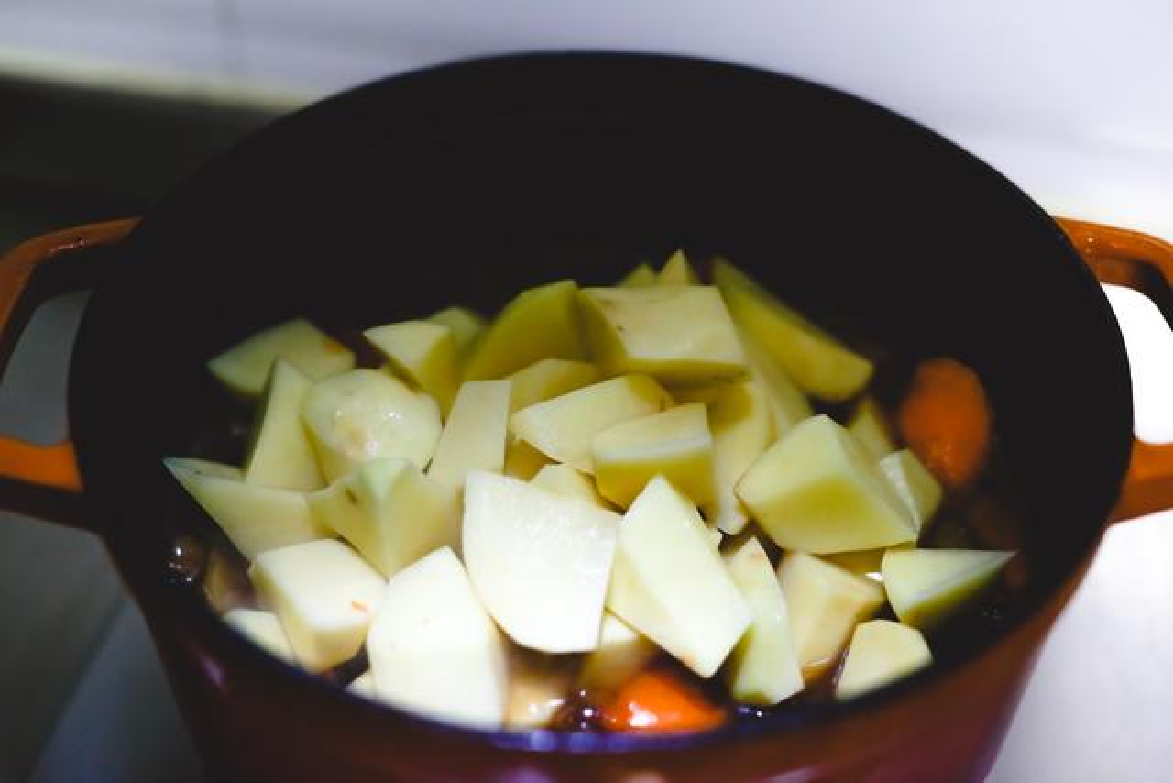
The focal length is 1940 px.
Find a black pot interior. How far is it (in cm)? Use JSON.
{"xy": [592, 217], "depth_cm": 49.4}
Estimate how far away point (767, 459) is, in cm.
43.3
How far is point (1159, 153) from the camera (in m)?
0.51
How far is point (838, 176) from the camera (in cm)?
46.4
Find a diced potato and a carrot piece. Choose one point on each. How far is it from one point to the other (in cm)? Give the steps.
Diced potato: pixel (675, 582), depth ≈ 40.9 cm
Carrot piece: pixel (948, 420), depth ≈ 46.0 cm
Difference across the image ≈ 7.5 cm
Depth difference = 46.0 − 40.9 = 5.1 cm
Total distance = √(difference across the image² + depth difference²) = √(7.5² + 5.1²) = 9.1 cm
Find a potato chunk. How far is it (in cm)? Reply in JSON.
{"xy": [823, 494], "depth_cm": 42.3}
